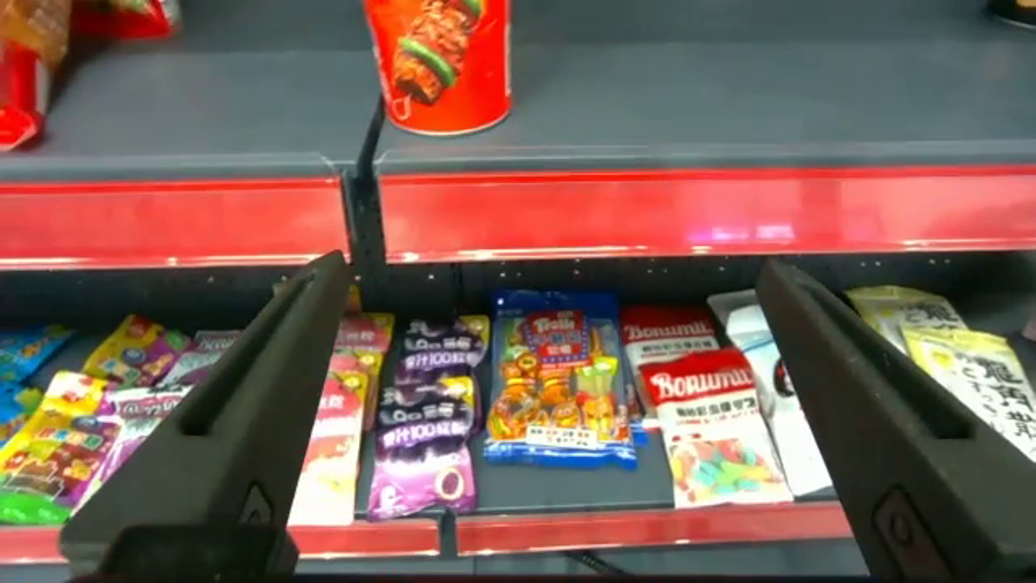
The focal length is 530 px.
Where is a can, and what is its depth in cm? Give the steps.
Position in the image: (441, 38)
Opposite edges: (377, 68), (508, 66)
Span in the image = sqrt((508 - 377)**2 + (68 - 66)**2) = 131 px
Actual span ~ 6.2 cm
Depth = focal length * actual span / span in the image = 530 * 6.2 / 131 = 25.1 cm
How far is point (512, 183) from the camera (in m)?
0.24
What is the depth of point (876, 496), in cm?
8.6
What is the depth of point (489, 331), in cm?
67.3
